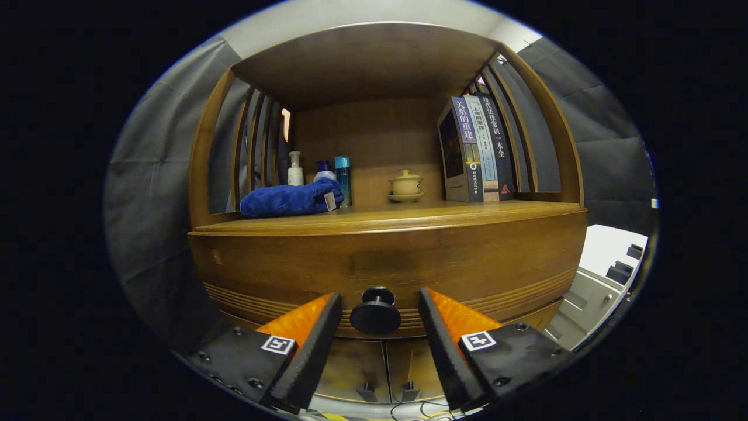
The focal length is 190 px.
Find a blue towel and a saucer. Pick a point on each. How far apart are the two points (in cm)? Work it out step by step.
Blue towel: pixel (279, 200), depth ≈ 29.6 cm
Saucer: pixel (401, 197), depth ≈ 45.5 cm
Difference across the image ≈ 22.6 cm
Depth difference = 45.5 − 29.6 = 15.9 cm
Distance = √(difference across the image² + depth difference²) = √(22.6² + 15.9²) = 27.6 cm
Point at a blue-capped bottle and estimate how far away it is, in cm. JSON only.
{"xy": [341, 159], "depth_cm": 48.0}
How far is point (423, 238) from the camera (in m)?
0.170
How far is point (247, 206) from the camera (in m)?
0.305
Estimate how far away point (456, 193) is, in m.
0.402
